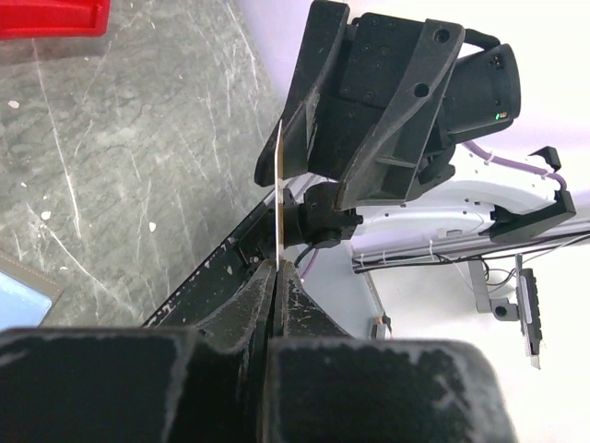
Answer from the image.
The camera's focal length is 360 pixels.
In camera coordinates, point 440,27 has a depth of 0.19 m.
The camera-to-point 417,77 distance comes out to 0.19 m.
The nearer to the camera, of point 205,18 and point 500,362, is point 205,18.
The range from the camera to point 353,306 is 0.84 m.
